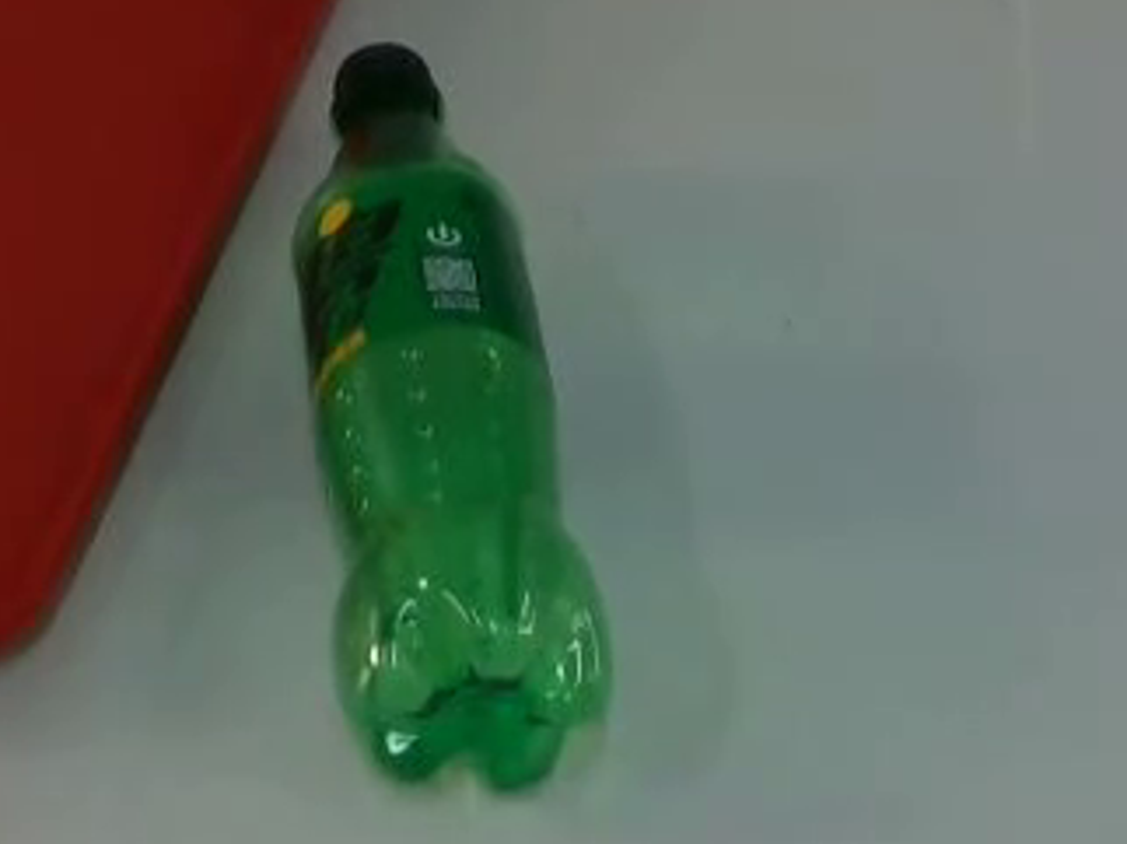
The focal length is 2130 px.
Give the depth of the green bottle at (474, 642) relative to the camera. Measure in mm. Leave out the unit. 457
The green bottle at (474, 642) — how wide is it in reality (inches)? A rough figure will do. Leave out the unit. 2
